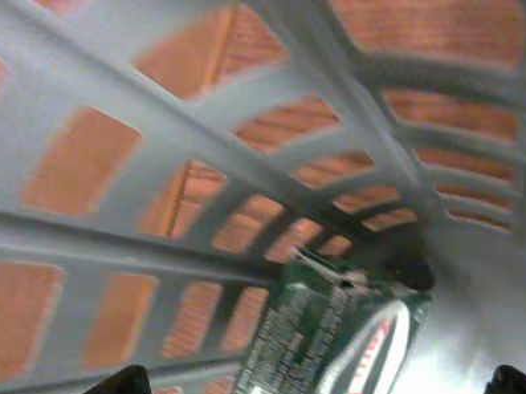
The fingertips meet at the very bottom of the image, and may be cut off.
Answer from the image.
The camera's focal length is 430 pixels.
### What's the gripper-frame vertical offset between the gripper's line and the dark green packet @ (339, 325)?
0.4 centimeters up

